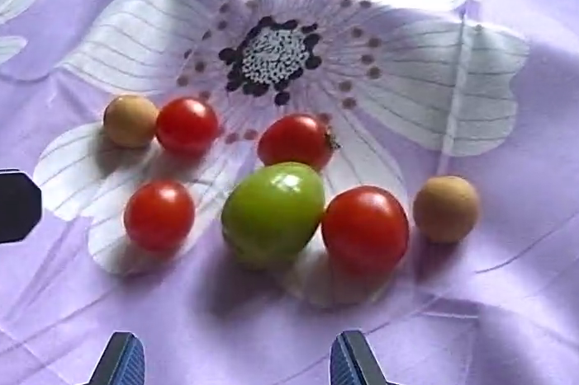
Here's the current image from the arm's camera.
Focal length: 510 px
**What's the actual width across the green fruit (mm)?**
37 mm

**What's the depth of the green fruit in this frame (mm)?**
173 mm

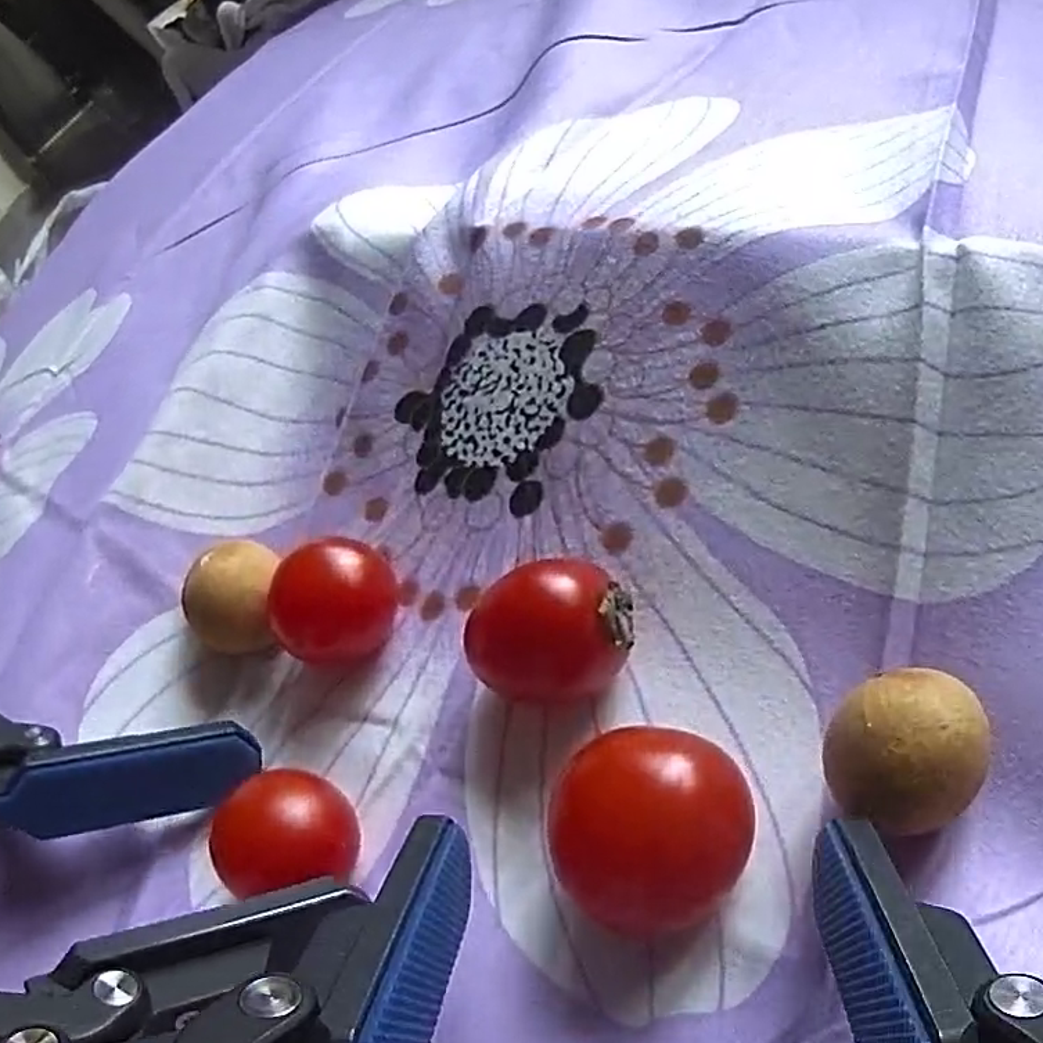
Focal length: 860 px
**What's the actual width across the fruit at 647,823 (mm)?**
30 mm

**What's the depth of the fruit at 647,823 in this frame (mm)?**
116 mm

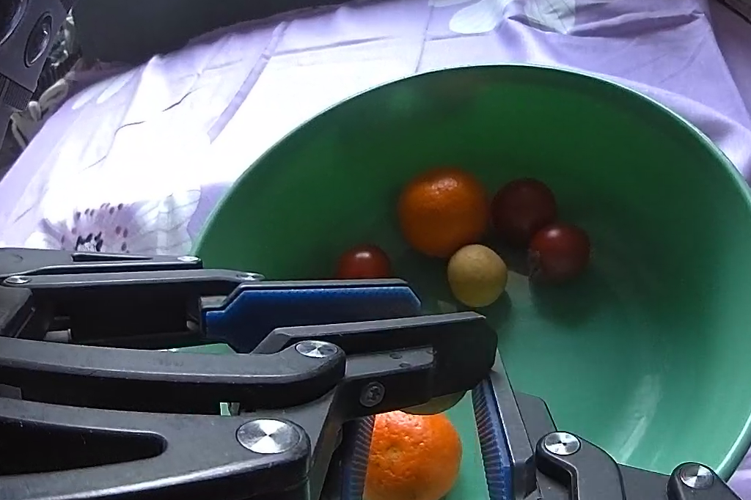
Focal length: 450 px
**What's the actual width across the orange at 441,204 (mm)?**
42 mm

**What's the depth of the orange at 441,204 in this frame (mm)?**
200 mm

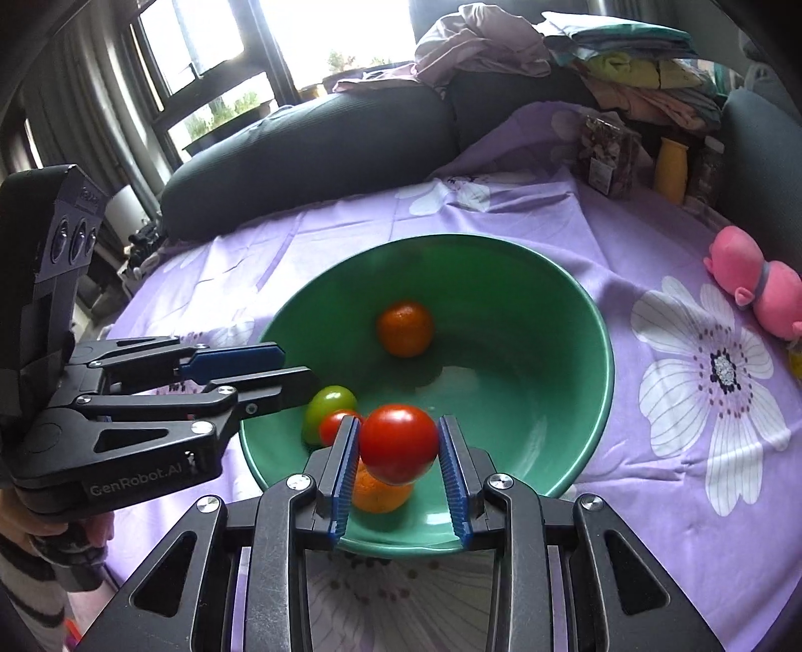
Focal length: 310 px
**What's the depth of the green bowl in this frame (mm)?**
206 mm

